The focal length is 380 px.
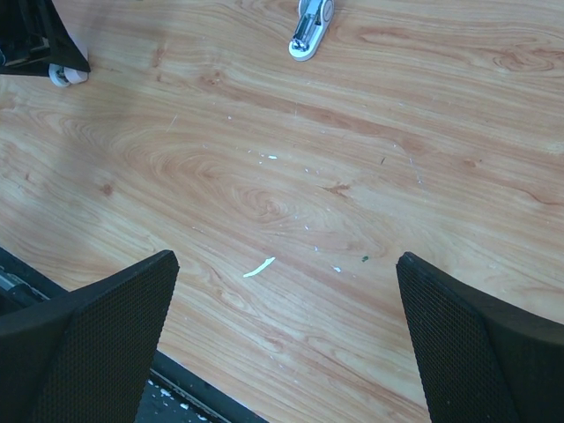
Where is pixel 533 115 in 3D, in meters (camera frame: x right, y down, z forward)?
(0.206, -0.078, 0.297)

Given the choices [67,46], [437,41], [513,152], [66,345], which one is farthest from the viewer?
[67,46]

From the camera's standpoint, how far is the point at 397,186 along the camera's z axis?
1.055ft

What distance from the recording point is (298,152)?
36.2 centimetres

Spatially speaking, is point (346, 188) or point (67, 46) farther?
point (67, 46)

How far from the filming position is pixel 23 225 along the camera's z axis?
465mm

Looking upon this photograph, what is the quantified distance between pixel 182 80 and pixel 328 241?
0.254 metres

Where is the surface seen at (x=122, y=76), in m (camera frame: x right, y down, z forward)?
(-0.195, -0.165, 0.469)

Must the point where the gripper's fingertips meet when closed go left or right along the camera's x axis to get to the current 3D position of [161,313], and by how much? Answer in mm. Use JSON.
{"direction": "left", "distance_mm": 45}

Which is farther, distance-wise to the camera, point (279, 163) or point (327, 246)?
point (279, 163)

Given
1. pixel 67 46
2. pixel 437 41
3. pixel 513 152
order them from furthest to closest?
pixel 67 46 > pixel 437 41 > pixel 513 152

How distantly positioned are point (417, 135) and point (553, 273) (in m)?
0.151

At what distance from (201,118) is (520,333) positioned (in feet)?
1.270

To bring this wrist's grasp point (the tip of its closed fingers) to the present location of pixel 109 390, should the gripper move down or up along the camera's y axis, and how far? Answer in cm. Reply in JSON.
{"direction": "down", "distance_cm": 2.9}

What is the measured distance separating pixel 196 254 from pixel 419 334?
28.3 centimetres

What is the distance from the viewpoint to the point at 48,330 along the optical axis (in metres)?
0.078

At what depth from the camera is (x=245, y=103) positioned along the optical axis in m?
0.397

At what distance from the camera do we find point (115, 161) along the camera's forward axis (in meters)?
0.440

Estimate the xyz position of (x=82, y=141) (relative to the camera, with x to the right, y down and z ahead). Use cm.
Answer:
(-23.9, -8.4, 46.5)

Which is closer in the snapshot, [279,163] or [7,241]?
[279,163]

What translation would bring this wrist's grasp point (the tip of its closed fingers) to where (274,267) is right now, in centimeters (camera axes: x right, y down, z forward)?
(-0.8, 3.2, 19.4)

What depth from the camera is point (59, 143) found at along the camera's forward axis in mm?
478

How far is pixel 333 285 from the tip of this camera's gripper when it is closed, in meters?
0.182

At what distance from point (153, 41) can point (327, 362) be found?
413 mm

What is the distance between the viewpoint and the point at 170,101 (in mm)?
433

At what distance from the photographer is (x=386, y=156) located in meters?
0.331

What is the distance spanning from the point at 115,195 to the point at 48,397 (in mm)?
378
